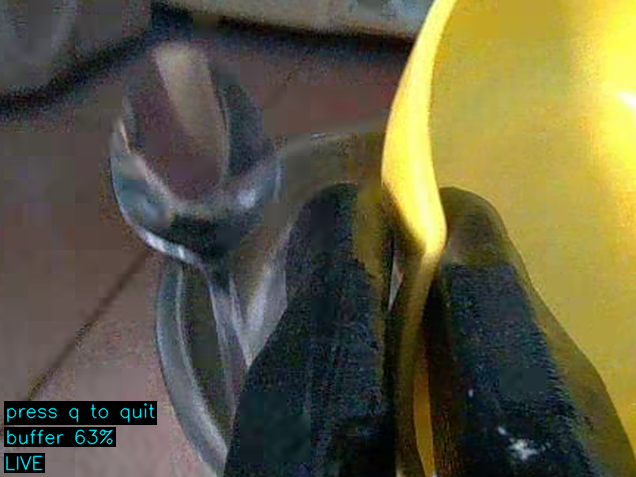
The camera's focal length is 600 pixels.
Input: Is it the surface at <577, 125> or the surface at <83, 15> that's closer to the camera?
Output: surface at <577, 125>
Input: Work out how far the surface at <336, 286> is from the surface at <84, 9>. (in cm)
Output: 23.2
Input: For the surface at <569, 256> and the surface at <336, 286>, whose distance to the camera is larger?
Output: surface at <569, 256>
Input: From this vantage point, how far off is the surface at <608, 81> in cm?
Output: 14.5
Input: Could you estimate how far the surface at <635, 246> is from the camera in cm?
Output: 14.2
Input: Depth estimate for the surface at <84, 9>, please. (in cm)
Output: 25.1
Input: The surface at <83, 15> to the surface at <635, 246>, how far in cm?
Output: 23.0
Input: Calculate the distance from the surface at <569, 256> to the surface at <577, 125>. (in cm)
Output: 3.4
